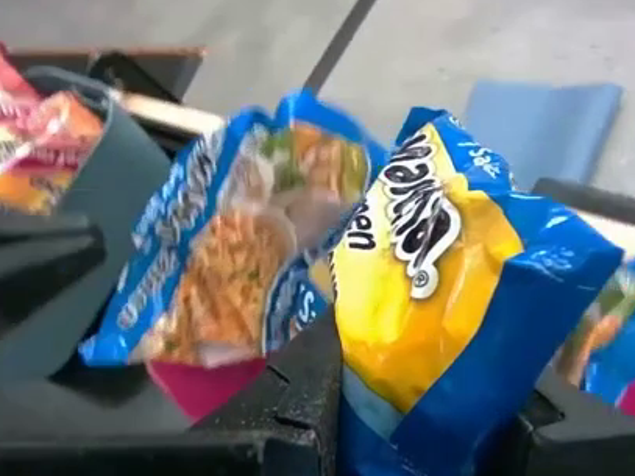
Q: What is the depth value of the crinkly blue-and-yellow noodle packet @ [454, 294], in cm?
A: 6.9 centimetres.
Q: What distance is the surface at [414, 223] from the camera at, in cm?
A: 8.7 centimetres.
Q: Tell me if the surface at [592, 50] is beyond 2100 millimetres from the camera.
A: No.
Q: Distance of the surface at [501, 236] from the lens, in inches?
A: 2.7 inches.
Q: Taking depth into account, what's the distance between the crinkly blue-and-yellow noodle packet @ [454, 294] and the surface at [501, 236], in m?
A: 0.010 metres.
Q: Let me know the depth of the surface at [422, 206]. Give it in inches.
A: 3.5 inches.
